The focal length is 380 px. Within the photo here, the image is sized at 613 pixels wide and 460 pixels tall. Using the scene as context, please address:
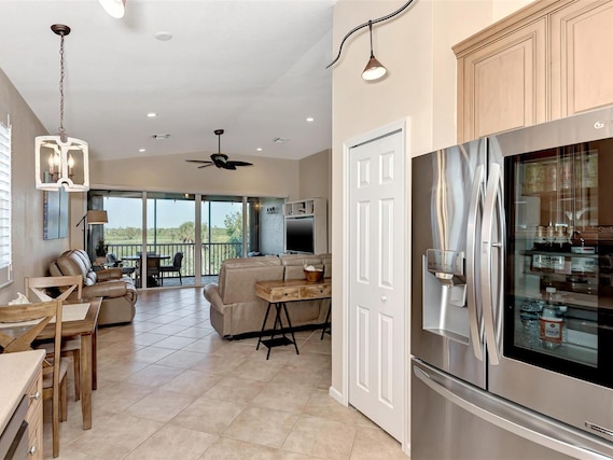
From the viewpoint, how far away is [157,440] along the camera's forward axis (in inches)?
96.6

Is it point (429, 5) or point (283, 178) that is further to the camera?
point (283, 178)

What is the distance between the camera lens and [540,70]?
5.38ft

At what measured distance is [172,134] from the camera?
6.51 m

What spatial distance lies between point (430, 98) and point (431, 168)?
1.72 ft

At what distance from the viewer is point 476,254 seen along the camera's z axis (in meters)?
1.64

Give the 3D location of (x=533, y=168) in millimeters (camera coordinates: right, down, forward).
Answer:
(850, -230, 1473)

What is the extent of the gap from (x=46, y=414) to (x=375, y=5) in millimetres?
3735

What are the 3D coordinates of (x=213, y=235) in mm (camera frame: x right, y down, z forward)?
(-2180, 128, 8922)

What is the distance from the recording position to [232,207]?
911cm

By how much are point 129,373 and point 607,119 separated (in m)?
3.87

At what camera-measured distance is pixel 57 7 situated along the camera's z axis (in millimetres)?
2504

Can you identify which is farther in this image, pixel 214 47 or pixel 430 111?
pixel 214 47

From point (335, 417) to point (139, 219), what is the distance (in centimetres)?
670

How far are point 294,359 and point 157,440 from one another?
175 cm

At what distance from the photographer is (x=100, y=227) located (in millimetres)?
7782

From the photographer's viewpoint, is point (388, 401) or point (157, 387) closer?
point (388, 401)

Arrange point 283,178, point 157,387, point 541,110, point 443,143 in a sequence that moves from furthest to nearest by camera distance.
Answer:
point 283,178 → point 157,387 → point 443,143 → point 541,110

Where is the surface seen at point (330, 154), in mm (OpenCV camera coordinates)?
(491, -1588, 8119)

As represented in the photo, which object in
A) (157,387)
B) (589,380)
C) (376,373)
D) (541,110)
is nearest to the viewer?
(589,380)

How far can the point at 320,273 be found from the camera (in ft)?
14.1

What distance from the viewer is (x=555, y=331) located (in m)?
1.41

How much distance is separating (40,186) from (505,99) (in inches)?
123
